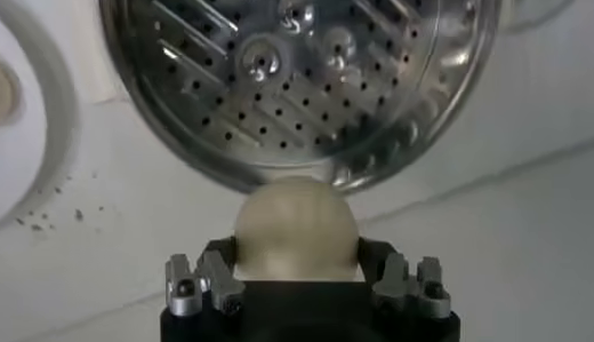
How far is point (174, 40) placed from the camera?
310 mm

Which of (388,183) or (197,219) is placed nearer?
(197,219)

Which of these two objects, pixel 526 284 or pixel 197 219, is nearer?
pixel 526 284

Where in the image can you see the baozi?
[295, 229]

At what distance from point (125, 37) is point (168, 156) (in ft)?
0.82

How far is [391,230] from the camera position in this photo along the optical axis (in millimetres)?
568

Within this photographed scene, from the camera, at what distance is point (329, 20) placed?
33.4cm

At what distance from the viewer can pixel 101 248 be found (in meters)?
0.51

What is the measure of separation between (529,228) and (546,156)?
0.20 m

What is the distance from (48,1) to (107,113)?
0.447 feet

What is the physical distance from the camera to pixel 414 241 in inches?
21.09

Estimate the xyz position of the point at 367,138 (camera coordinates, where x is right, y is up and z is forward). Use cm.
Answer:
(6.5, 3.0, 35.4)

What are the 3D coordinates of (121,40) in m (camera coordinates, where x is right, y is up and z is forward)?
(-0.119, 0.088, 0.243)

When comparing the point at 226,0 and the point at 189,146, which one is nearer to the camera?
the point at 189,146

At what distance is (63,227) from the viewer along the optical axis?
1.586 feet

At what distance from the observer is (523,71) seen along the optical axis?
22.52 inches

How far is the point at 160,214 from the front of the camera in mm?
510

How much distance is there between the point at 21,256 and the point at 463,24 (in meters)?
0.59
